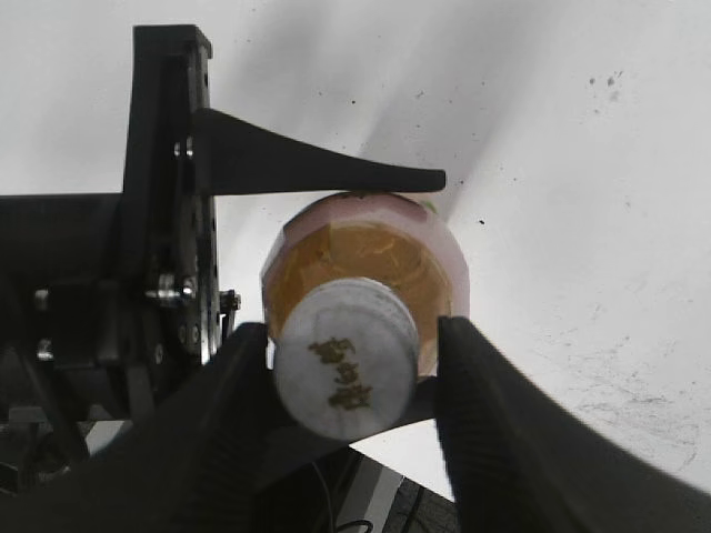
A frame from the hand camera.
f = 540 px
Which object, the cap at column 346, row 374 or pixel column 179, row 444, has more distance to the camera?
the cap at column 346, row 374
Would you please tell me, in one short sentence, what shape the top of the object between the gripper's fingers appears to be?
It appears to be round.
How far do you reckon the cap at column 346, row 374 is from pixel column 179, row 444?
41 millimeters
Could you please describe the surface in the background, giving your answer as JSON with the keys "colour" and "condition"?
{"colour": "white", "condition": "scattered dark specks and smudges"}
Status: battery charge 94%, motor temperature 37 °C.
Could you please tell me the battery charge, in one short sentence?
The battery charge is 94%.
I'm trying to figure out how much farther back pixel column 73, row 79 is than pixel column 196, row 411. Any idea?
240 millimeters
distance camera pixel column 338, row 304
109 millimeters
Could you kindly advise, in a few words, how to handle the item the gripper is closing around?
Grip gently and keep it upright.
